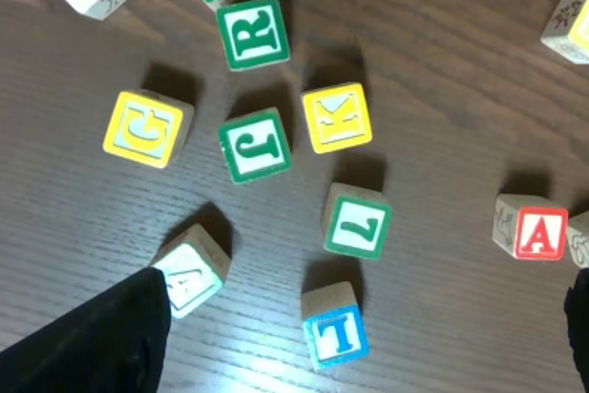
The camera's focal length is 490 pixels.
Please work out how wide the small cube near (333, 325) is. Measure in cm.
Around 2.9 centimetres across.
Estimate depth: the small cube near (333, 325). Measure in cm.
Somewhere near 24.8 centimetres.
